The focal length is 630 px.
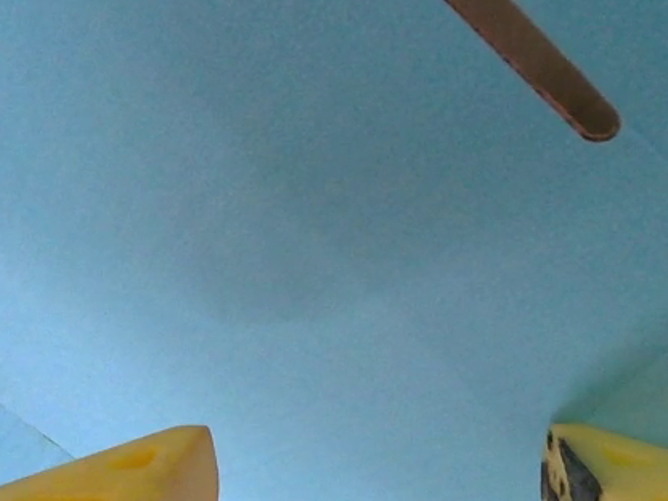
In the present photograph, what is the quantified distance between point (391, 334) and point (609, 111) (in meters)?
0.046

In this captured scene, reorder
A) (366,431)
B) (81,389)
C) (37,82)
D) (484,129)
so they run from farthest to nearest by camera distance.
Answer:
(81,389)
(366,431)
(37,82)
(484,129)

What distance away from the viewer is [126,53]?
7.3 cm

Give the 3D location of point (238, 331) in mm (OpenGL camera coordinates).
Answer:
(-16, -14, -109)

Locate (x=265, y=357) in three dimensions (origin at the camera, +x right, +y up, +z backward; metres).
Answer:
(-0.012, -0.018, -0.110)

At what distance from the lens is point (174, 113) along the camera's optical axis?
0.077m

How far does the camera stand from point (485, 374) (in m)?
0.088

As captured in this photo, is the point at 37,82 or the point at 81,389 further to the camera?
the point at 81,389

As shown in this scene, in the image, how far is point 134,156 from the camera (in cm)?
8.6

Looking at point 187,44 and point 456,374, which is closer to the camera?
point 187,44

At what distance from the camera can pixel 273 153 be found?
7.6 cm

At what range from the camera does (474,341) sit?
85mm

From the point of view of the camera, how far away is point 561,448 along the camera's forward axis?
0.084m

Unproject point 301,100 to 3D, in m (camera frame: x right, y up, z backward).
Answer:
(-0.004, 0.016, -0.068)

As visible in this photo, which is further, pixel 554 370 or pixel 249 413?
pixel 249 413

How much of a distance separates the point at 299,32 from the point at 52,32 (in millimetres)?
34

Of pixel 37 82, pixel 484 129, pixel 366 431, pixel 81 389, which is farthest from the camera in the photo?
pixel 81 389

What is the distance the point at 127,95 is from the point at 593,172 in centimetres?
5.5

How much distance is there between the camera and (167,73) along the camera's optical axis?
0.073 metres

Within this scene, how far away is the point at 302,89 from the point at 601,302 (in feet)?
0.136

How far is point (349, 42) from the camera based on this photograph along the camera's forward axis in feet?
0.198

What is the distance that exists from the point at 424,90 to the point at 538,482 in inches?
2.81
